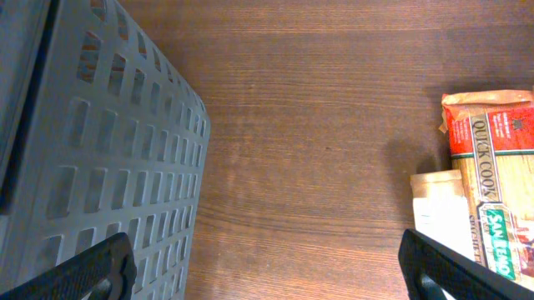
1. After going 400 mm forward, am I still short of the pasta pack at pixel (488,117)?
no
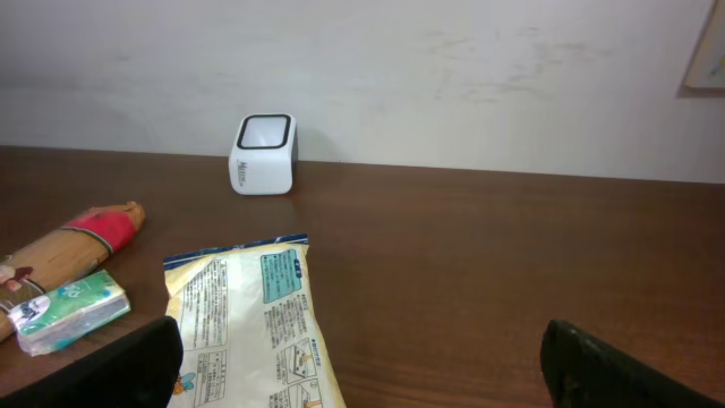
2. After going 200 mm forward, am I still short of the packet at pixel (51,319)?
no
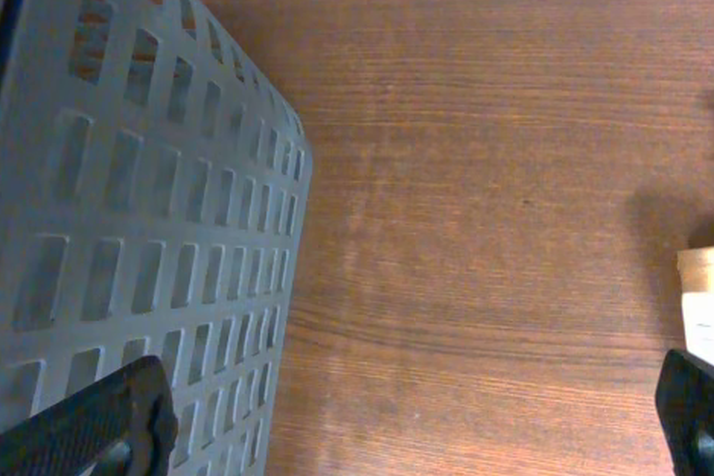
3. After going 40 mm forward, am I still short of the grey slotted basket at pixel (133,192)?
yes
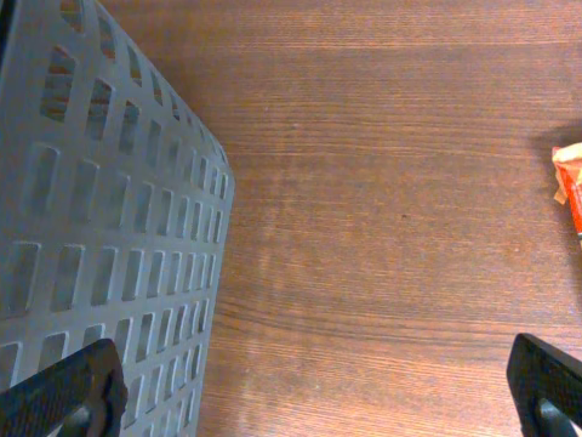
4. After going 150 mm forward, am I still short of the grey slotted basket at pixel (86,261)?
no
